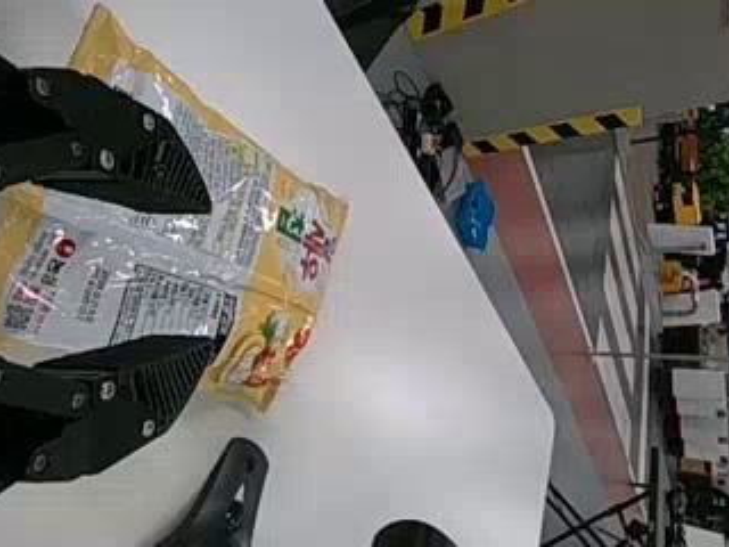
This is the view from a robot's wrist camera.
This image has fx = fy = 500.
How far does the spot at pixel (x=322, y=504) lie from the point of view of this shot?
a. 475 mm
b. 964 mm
a. 475 mm
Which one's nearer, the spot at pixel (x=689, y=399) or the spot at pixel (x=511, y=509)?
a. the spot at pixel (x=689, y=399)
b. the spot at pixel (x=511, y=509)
b. the spot at pixel (x=511, y=509)
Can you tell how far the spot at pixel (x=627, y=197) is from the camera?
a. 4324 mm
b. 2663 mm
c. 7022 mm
c. 7022 mm
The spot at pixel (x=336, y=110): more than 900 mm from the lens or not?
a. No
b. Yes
a. No
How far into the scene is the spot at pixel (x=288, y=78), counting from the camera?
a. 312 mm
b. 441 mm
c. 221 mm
b. 441 mm
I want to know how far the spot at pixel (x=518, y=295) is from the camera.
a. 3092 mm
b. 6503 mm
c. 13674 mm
a. 3092 mm
